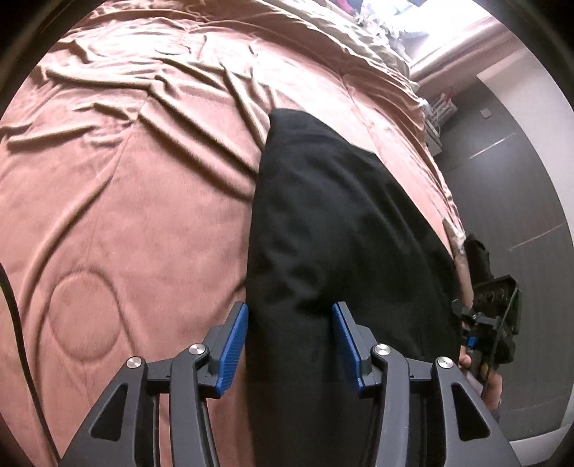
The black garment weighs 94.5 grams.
I need to know if the pink-brown bedspread at pixel (x=136, y=187) is closer than 0.06 m to the camera.

nope

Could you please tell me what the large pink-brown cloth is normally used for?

It is normally used to cover a bed.

I want to know how far the spot at (x=312, y=316) is from the camera. Answer in m. Leave out the unit.

0.111

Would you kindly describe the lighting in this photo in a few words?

Fairly bright, with soft shadows.

Could you estimate how far the spot at pixel (x=438, y=111) is from the camera (m)? Leave out the unit.

1.073

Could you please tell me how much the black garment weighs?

94.5 grams

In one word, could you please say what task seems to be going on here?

Folding

Compared with the black garment at pixel (x=334, y=230), is the spot at (x=305, y=101) closer to the camera?

nope

